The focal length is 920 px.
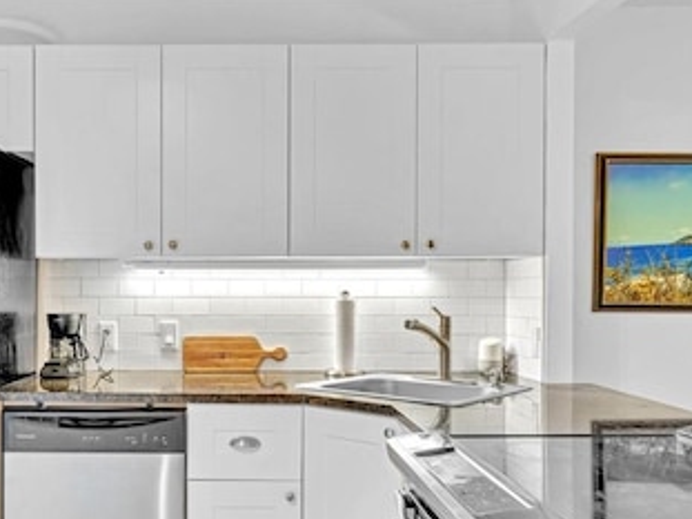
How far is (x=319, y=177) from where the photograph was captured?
11.6 feet

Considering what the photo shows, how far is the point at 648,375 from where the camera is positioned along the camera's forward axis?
3987 mm

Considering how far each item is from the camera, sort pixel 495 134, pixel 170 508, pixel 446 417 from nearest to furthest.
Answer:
pixel 446 417, pixel 170 508, pixel 495 134

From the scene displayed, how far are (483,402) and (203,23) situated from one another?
6.37 ft

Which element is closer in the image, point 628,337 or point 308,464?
point 308,464

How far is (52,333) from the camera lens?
3396mm

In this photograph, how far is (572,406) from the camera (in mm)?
2900

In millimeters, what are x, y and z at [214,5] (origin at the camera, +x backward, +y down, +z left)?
(-3846, -1047, 549)

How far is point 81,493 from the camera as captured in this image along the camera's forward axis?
3.02m

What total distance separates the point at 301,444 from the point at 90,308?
1.16m

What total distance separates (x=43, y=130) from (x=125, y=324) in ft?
2.80

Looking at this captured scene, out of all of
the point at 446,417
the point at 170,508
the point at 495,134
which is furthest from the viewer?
the point at 495,134

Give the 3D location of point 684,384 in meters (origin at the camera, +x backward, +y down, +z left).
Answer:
(-4.00, 0.52, -1.39)

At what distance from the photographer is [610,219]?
4.00 metres

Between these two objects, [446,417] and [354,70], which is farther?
[354,70]

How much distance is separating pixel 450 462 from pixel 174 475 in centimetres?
156

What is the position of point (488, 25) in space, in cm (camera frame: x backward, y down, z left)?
(-398, -96, -58)

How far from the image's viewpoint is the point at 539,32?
12.1ft

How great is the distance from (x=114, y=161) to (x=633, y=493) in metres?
2.47

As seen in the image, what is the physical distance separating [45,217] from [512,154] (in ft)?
5.86

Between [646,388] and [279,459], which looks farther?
[646,388]

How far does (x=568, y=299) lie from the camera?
3.62m

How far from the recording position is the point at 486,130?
3.60 meters
